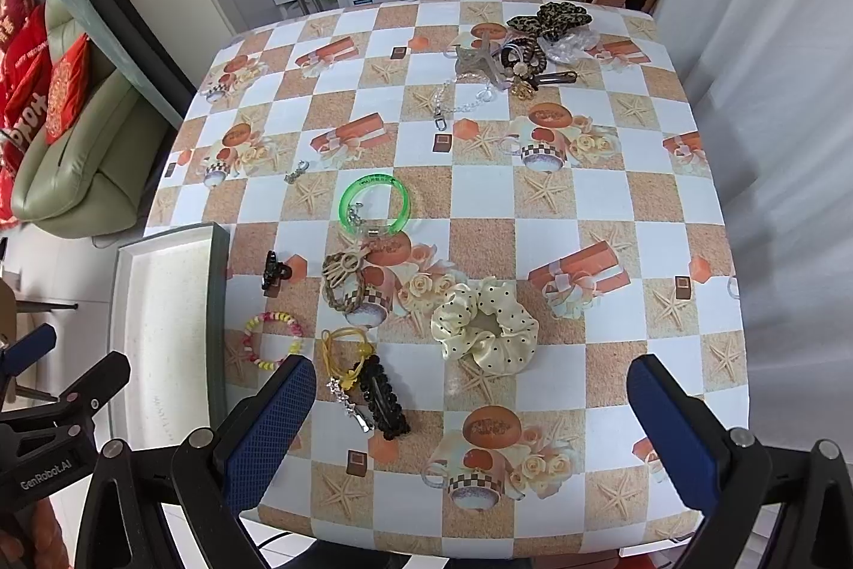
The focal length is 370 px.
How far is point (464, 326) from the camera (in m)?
0.322
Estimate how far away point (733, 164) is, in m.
0.539
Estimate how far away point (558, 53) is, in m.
0.436
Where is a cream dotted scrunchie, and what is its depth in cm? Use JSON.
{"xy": [504, 354], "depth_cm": 31.5}
